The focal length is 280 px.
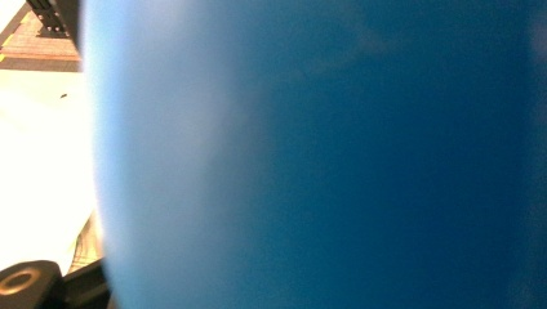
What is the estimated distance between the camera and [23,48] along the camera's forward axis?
38.7 centimetres

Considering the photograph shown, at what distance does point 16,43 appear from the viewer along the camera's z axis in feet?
1.284

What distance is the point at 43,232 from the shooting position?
0.266 meters

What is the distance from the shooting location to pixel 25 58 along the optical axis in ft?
1.237

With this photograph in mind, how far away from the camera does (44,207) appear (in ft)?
0.907
